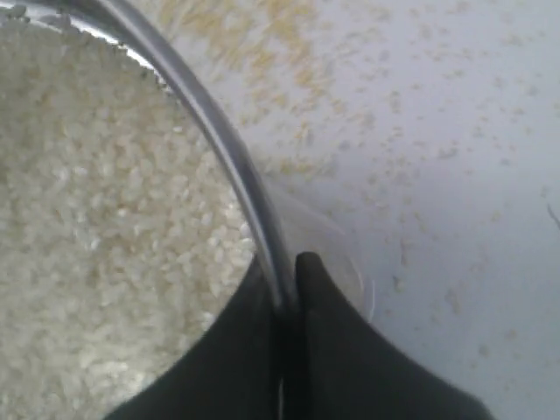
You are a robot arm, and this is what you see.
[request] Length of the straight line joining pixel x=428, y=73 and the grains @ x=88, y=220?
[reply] approx. 14.8 cm
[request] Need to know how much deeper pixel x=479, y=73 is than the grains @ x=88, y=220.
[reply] approx. 4.9 cm
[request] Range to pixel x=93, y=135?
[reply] approx. 13.8 cm
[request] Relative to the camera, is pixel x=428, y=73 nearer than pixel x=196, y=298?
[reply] nope
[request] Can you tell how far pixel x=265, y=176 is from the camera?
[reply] approx. 19.2 cm
